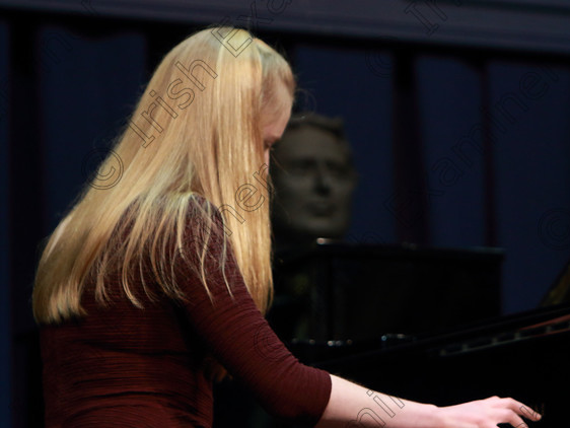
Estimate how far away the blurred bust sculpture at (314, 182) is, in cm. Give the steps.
Edge pixels: (310, 112), (315, 242)
Physical span ≈ 33.1 cm
Apparent span = √((315 − 310)² + (242 − 112)²) = 130 px
Focal length ≈ 3590 px
Depth = focal length × physical span ÷ apparent span = 3590 × 33.1 ÷ 130 = 914.1 cm
